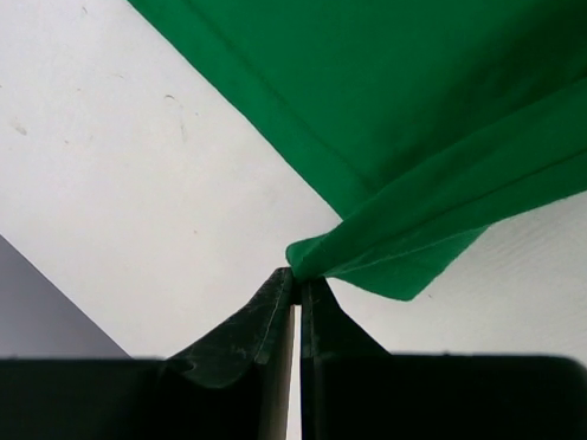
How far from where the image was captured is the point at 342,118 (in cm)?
18.7

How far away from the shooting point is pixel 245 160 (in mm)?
219

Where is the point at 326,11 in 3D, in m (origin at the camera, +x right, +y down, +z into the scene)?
(0.012, -0.077, 0.169)

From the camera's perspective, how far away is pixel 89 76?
0.764 feet

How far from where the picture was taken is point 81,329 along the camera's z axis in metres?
0.38

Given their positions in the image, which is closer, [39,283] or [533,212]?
[533,212]

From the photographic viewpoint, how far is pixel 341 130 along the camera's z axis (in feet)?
0.62

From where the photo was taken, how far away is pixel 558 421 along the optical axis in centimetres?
3.1

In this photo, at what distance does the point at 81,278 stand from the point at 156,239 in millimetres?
88

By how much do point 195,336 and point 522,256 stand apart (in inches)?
7.97

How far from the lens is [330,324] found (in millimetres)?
96

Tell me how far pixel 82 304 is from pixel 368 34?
10.85 inches

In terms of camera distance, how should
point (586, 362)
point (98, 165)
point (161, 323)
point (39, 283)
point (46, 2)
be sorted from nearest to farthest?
point (586, 362) < point (46, 2) < point (98, 165) < point (161, 323) < point (39, 283)

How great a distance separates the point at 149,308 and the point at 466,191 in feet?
0.74

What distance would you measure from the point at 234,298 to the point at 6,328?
0.683ft

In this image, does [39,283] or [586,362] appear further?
[39,283]

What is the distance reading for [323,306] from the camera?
0.11 meters

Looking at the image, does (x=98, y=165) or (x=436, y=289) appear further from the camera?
(x=98, y=165)

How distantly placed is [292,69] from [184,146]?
7.3cm

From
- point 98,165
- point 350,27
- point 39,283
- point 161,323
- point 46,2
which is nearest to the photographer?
point 350,27

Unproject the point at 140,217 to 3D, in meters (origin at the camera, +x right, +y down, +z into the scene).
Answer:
(-0.087, -0.002, 0.266)

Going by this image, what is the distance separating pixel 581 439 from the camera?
0.100ft

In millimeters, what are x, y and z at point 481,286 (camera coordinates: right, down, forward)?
(83, 29, 199)
